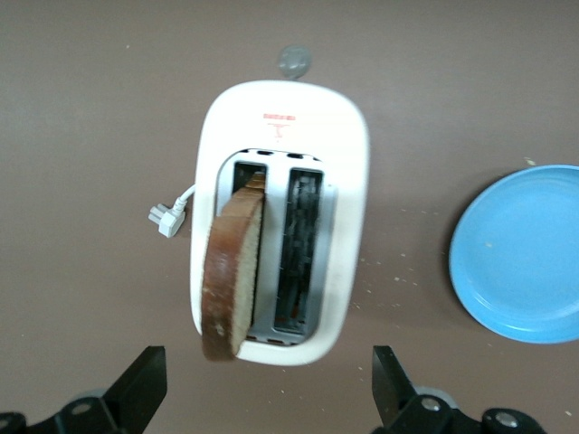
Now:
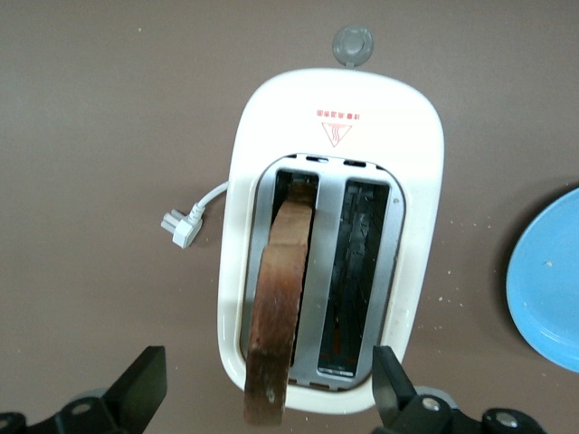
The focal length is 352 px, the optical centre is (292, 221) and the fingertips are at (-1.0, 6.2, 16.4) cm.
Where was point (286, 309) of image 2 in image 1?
[228, 261]
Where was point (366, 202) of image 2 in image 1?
[310, 189]
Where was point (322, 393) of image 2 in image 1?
[277, 347]
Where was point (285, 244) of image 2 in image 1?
[232, 216]
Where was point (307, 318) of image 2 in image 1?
[262, 284]
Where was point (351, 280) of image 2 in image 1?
[300, 255]
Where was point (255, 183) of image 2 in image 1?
[216, 173]
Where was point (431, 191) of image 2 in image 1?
[358, 176]
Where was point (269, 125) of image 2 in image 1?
[226, 126]
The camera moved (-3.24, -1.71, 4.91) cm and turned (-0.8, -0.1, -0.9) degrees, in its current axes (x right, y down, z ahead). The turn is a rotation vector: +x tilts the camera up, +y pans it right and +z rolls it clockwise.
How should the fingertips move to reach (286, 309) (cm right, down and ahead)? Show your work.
Match in image 1: (228, 261)
Lens distortion: small
Without the rotation = (228, 261) rotated by (0.8, 0.1, 0.9) degrees = (228, 255)
Disparity in x = 228 - 286 = -58 px
Pixels from centre = 228 - 292 = -64 px
Depth = (focal length * move right - pixels from centre * move ahead) / disparity = (352 * (-3.24) - (-64) * 4.91) / (-58) = (-1140.48 - (-314.24)) / (-58) = -826.24 / (-58) = 14.2 cm
Right of the camera = (x - centre x) * depth / focal length = (286 - 292) * 14.2 / 352 = -0.2 cm
Down from the camera = (y - centre y) * depth / focal length = (309 - 221) * 14.2 / 352 = 3.5 cm
Offset = (right, down, depth) - fingertips = (-0.2, 3.5, 14.2) - (-1.0, 6.2, 16.4) = (0.8, -2.7, -2.2) cm
Between the fingers? no
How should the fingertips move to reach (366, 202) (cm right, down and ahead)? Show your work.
Match in image 1: (310, 189)
Lens distortion: small
Without the rotation = (310, 189) rotated by (0.8, 0.1, 0.9) degrees = (311, 184)
Disparity in x = 311 - 366 = -55 px
Pixels from centre = 311 - 292 = 19 px
Depth = (focal length * move right - pixels from centre * move ahead) / disparity = (352 * (-3.24) - 19 * 4.91) / (-55) = (-1140.48 - 93.29) / (-55) = -1233.77 / (-55) = 22.4 cm
Right of the camera = (x - centre x) * depth / focal length = (366 - 292) * 22.4 / 352 = 4.7 cm
Down from the camera = (y - centre y) * depth / focal length = (202 - 221) * 22.4 / 352 = -1.2 cm
Offset = (right, down, depth) - fingertips = (4.7, -1.2, 22.4) - (-1.0, 6.2, 16.4) = (5.7, -7.4, 6.0) cm
Between the fingers? no
